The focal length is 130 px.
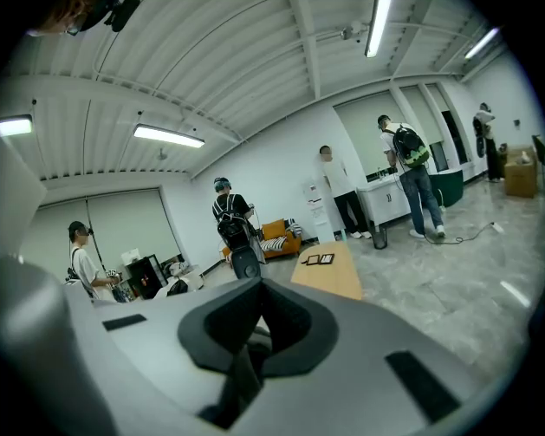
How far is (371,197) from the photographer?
66.29 inches

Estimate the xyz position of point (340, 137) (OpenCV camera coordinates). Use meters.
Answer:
(1.225, -1.437, 2.000)

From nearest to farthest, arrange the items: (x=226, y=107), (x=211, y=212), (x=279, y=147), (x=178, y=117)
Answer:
(x=178, y=117) → (x=226, y=107) → (x=279, y=147) → (x=211, y=212)

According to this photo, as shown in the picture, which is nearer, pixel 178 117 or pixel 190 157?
pixel 178 117

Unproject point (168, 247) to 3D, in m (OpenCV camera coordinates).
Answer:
(-2.310, 0.667, 2.407)

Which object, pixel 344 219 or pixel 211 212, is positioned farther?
pixel 211 212

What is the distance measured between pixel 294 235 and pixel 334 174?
48.32 inches

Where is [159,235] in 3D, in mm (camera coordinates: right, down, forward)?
(-2456, 388, 2301)

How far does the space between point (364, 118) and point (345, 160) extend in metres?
1.013

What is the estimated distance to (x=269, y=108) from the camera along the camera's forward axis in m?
1.975

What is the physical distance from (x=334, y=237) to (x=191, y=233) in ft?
10.151

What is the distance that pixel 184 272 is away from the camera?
2.320 metres

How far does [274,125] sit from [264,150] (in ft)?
1.826

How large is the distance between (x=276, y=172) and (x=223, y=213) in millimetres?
1621

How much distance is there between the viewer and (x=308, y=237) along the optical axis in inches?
100.96

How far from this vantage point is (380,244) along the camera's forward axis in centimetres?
138.7

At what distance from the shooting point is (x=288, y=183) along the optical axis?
2.479 m

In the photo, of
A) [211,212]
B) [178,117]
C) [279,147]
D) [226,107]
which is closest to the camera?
[178,117]

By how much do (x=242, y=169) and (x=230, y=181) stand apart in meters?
0.401

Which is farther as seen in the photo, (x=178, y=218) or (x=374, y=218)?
(x=178, y=218)

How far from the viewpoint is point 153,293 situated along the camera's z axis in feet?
4.717

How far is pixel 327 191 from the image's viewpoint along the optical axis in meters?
2.275

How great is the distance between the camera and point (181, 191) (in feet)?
9.303
